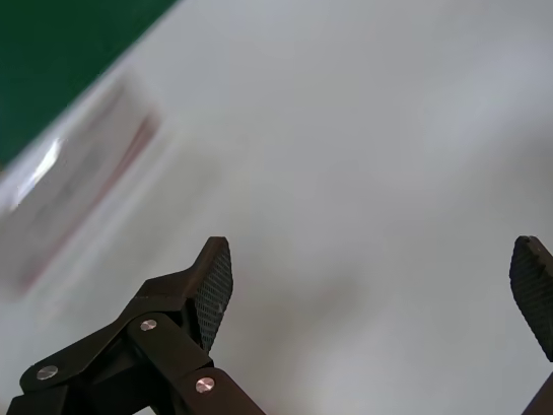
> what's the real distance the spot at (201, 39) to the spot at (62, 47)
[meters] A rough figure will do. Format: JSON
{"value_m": 0.12}
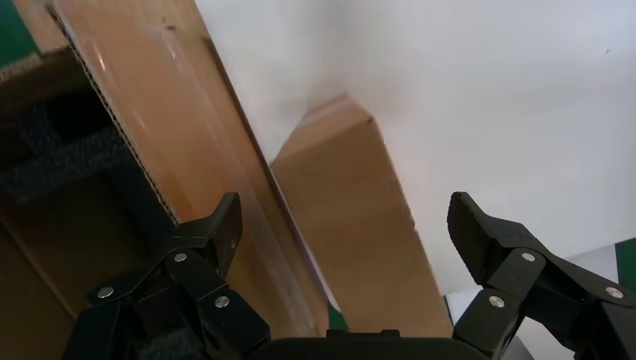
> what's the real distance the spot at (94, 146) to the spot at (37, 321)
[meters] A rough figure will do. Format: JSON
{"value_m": 0.24}
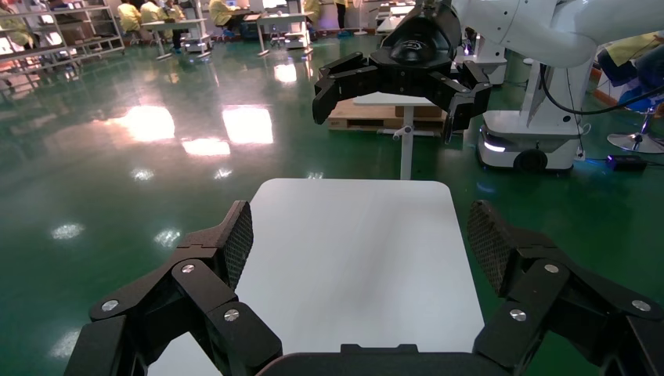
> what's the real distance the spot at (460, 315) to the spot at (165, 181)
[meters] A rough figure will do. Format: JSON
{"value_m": 1.98}
